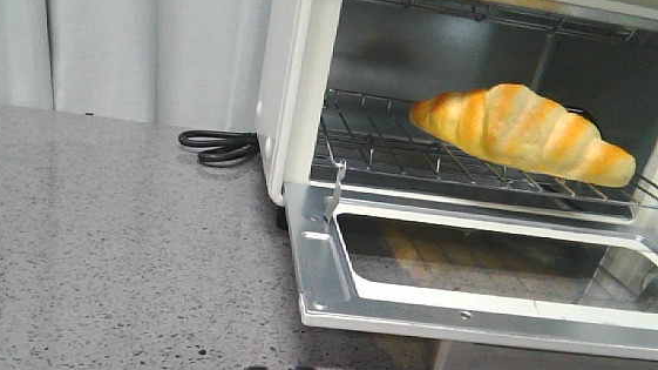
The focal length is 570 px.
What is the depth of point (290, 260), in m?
0.395
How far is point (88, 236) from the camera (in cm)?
38.0
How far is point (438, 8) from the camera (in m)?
0.507
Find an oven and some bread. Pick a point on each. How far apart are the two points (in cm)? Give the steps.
Oven: pixel (523, 268), depth ≈ 43.5 cm
Bread: pixel (508, 126), depth ≈ 38.9 cm
Gap in the image plane ≈ 10.2 cm
Depth gap = 43.5 - 38.9 = 4.6 cm
Straight-line distance = sqrt(gap in the image plane^2 + depth gap^2) = sqrt(10.2^2 + 4.6^2) = 11.2 cm
